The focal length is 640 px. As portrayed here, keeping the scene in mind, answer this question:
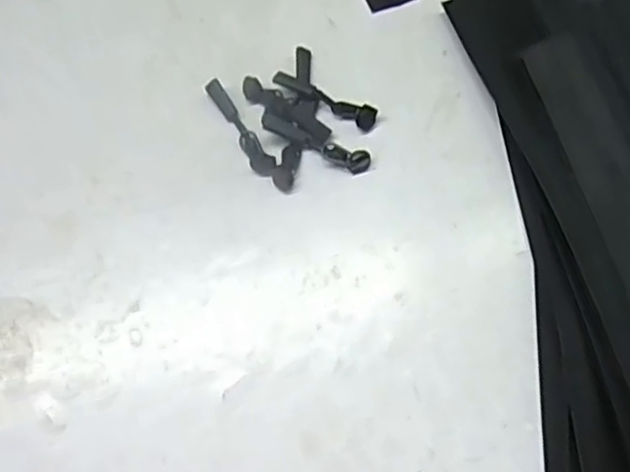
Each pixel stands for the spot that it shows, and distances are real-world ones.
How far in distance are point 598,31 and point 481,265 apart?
14.8cm

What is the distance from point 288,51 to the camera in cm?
37.0

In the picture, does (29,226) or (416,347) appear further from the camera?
(29,226)

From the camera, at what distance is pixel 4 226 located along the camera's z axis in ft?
1.140

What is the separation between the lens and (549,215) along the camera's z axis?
316 millimetres

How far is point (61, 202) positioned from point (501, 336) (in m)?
0.241

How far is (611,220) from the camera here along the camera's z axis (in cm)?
31.1

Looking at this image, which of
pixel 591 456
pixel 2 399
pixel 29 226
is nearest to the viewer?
pixel 591 456

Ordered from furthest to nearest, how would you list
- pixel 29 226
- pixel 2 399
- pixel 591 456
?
pixel 29 226 → pixel 2 399 → pixel 591 456

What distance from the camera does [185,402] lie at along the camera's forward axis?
1.020 feet

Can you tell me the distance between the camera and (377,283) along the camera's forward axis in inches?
12.82

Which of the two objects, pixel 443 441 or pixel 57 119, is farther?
pixel 57 119

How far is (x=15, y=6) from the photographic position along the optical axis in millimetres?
396

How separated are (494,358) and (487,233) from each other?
0.065 m

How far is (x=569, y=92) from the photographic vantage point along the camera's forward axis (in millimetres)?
332

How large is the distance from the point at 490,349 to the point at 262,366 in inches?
4.42

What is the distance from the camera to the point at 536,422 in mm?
296

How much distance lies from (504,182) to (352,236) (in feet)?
0.285

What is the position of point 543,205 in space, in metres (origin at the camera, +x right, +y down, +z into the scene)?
(0.116, -0.016, 0.318)

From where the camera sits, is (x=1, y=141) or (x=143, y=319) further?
(x=1, y=141)

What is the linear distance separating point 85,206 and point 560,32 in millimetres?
275

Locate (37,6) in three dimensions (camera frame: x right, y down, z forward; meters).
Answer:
(-0.169, -0.140, 0.397)

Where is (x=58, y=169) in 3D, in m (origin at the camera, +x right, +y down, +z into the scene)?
(-0.140, -0.036, 0.356)
